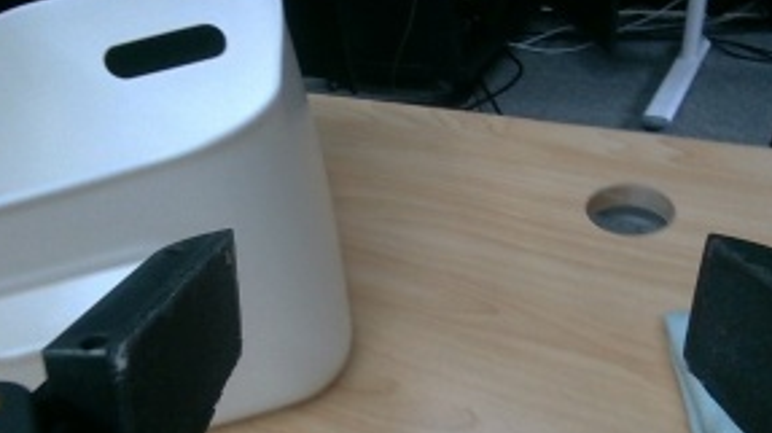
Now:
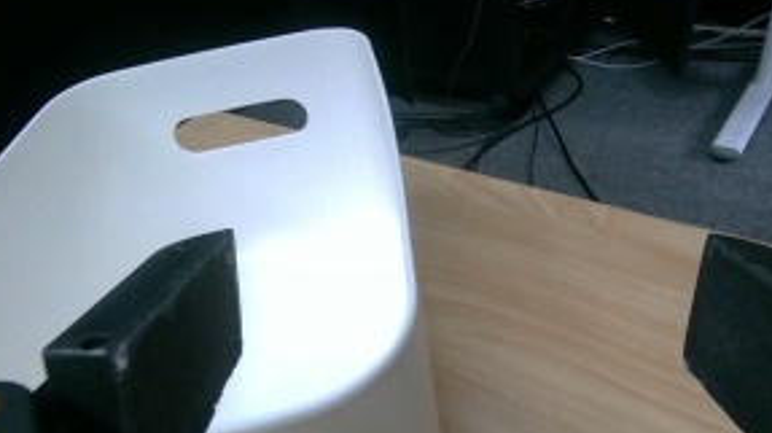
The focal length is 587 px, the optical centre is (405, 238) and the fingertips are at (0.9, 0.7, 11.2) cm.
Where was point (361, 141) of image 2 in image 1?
[269, 55]
